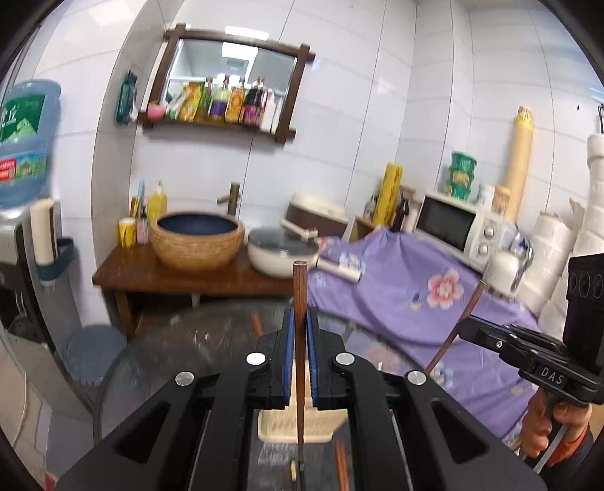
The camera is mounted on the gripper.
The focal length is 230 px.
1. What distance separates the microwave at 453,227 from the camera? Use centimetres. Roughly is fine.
87 cm
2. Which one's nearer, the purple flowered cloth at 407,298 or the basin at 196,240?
The basin
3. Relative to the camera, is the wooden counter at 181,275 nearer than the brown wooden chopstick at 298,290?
No
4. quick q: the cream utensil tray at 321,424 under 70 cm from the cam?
Yes
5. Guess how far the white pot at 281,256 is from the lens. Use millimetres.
811 mm
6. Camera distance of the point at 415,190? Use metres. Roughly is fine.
1.18 m
